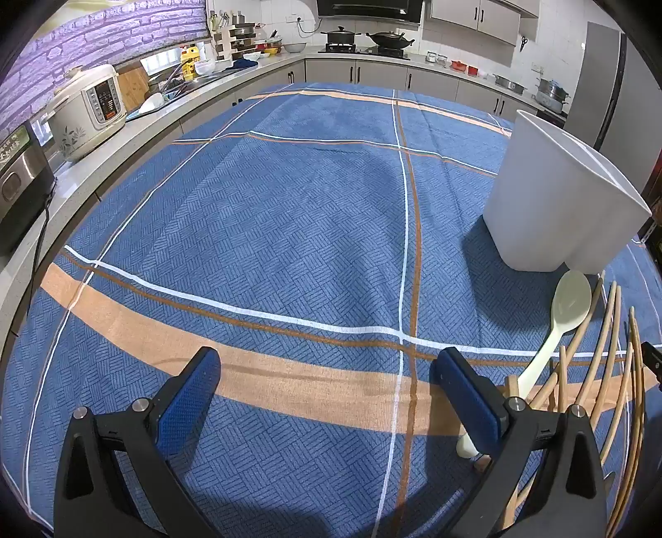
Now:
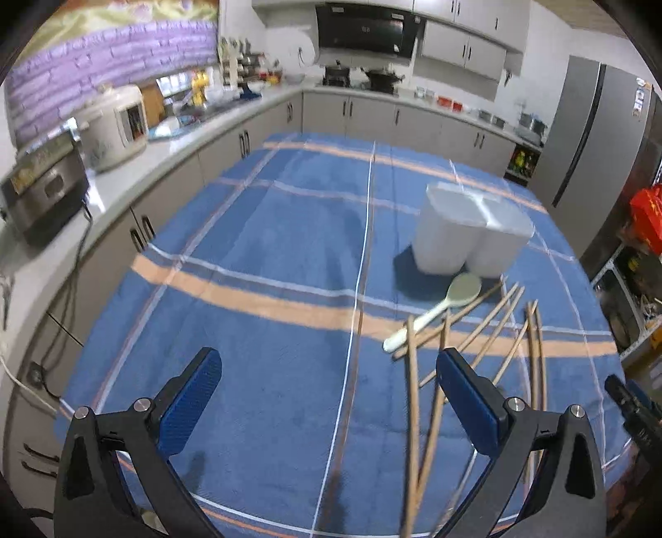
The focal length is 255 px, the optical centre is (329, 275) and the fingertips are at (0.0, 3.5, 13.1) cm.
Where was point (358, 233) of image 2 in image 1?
[391, 195]
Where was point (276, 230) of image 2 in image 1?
[242, 197]
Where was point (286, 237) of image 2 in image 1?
[258, 208]
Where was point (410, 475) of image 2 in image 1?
out of view
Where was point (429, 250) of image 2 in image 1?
[524, 226]
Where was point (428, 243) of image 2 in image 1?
[525, 208]
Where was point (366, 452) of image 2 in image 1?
out of view
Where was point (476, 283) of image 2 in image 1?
[585, 287]
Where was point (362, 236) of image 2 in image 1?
[400, 199]
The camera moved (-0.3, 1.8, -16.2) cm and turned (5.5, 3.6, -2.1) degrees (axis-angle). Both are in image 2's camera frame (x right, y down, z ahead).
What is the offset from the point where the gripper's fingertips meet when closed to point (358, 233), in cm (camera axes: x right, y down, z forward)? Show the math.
Same point in image 1: (391, 195)
Lens distortion: too large to triangulate
Depth by eye: about 34.8 cm
Right of the camera: about 3.9 cm
Down from the camera: about -5.9 cm
From the fingertips = (right, down, depth) - fingertips = (3.9, -5.9, 34.8) - (0.0, 3.5, 13.1) = (3.9, -9.4, 21.7) cm
Is that point where the fingertips would close? no
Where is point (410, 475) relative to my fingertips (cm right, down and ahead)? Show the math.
Same point in image 1: out of view, so can't triangulate
Depth by eye: about 15.4 cm
Right of the camera: about 6.7 cm
Down from the camera: about 16.4 cm
From the fingertips = (right, down, depth) - fingertips = (6.7, 16.4, 15.4) - (0.0, 3.5, 13.1) = (6.7, 12.9, 2.3) cm
Is that point where the fingertips would close? no
